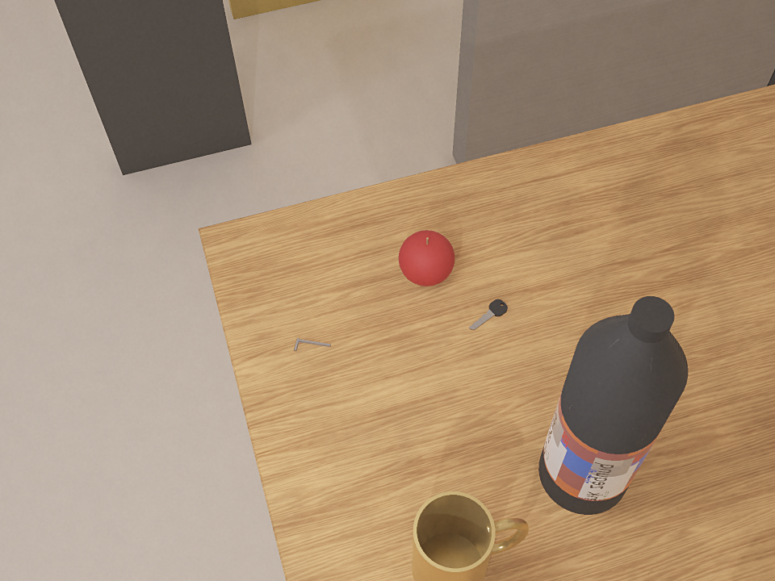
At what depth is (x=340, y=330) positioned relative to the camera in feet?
3.442

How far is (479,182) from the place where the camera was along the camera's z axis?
115.0 cm

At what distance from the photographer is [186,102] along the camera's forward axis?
2.206 m

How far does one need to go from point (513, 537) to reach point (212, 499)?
115.2cm

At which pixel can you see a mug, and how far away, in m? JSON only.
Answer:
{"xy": [458, 538], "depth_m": 0.927}

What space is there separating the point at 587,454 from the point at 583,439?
0.023 meters

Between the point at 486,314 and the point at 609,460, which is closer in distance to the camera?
the point at 609,460

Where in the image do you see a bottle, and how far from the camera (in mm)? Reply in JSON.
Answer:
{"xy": [613, 407], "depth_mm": 743}

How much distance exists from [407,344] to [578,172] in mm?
306

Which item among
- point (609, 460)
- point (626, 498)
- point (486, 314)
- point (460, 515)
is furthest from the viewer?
point (486, 314)

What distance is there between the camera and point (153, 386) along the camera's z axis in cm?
205.6

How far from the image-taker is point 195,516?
6.267 feet

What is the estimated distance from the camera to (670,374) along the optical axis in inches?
28.82

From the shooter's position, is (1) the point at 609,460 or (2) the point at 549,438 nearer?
(1) the point at 609,460

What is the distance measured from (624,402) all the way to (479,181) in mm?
469

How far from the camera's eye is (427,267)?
1034 millimetres

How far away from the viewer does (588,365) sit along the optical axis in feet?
2.461

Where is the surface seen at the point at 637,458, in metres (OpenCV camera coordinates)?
(0.211, 0.142, 0.830)

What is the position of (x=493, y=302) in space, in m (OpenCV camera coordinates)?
(0.115, 0.013, 1.061)
